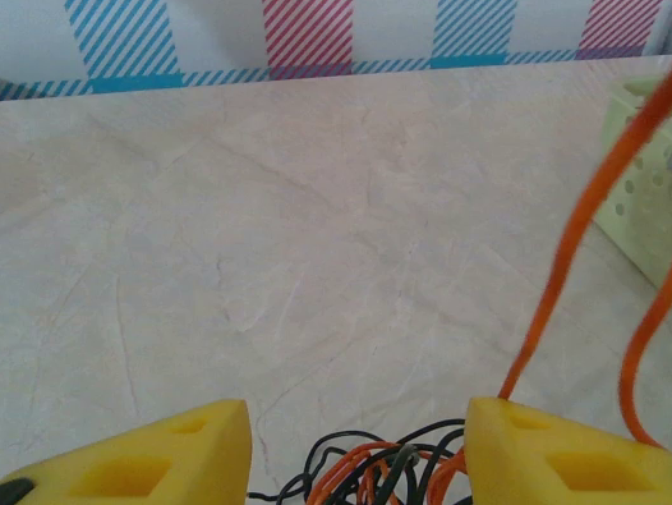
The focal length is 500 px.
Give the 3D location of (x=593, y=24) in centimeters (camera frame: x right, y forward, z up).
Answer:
(28.5, 53.4, 25.1)

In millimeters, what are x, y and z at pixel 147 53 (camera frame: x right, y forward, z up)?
(-180, 477, 191)

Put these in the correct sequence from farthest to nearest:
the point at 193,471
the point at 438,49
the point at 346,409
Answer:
the point at 438,49, the point at 346,409, the point at 193,471

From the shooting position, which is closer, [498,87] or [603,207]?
[603,207]

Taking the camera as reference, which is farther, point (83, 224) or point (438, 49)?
point (438, 49)

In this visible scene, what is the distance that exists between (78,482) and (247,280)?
204 millimetres

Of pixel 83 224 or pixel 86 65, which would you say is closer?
pixel 83 224

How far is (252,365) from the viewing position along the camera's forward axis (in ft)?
0.752

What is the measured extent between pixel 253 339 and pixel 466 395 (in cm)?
10.0

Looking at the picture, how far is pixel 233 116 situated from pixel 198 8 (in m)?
0.136

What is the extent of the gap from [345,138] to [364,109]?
1.99 inches

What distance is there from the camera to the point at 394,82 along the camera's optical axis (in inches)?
17.63

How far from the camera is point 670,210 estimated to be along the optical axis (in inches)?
9.26

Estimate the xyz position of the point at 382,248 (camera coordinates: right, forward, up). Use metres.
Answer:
(0.027, 0.286, 0.002)

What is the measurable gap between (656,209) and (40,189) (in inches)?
14.26

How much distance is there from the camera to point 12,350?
0.236 m

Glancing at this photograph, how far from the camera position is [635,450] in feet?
0.223

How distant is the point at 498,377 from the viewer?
0.223m

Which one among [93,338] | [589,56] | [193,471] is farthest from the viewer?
[589,56]

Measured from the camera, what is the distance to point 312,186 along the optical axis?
331 mm

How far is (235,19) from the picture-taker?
1.535 feet

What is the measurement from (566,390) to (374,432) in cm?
8.7

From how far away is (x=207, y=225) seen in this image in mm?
301
